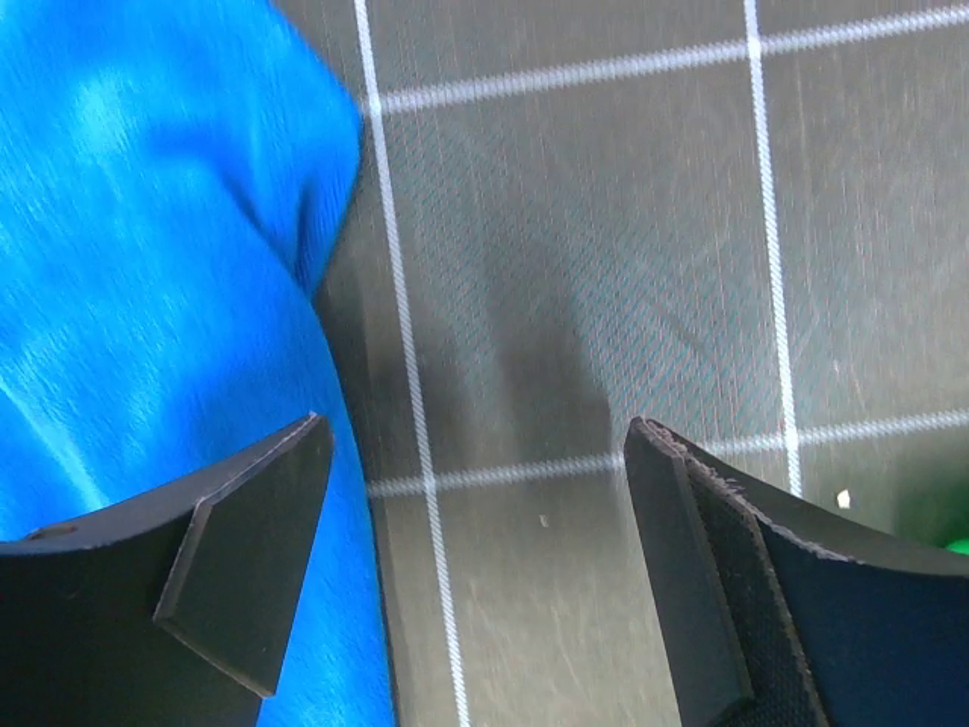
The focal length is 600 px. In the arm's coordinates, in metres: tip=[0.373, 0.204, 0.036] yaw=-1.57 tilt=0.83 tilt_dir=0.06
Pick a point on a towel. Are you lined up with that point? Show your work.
Towel: pixel (152, 273)
Spot straight below the gripper: (482, 422)
Error right in the image ≈ -0.086 m
Error up in the image ≈ 0.041 m
Image right, in the arm's axes = (cos(yaw), sin(yaw)) = (cos(-1.57), sin(-1.57)) = (0.001, -1.000)
Image up, in the arm's axes = (-sin(yaw), cos(yaw)) = (1.000, 0.001)
Move = error right · image right + error up · image up = -0.086 · (0.001, -1.000) + 0.041 · (1.000, 0.001) = (0.041, 0.086) m
Target = tip + move = (0.373, 0.204) + (0.041, 0.086) = (0.414, 0.290) m
Distance to move = √(0.041² + 0.086²) = 0.095 m
Lined up (within 0.02 m)? 0.095 ≥ 0.02, so no
